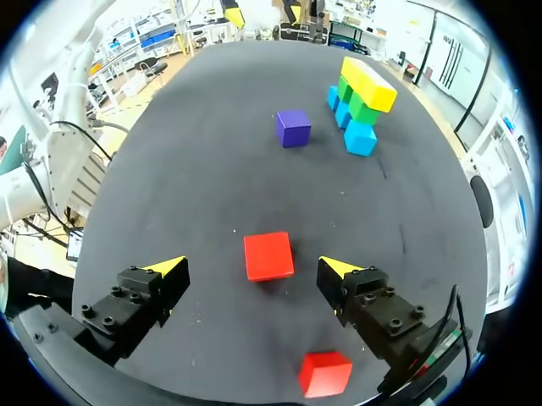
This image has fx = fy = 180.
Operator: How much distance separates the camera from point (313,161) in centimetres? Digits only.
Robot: 18.6
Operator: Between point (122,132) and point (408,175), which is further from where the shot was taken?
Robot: point (122,132)
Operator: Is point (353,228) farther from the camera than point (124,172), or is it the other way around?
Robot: point (124,172)
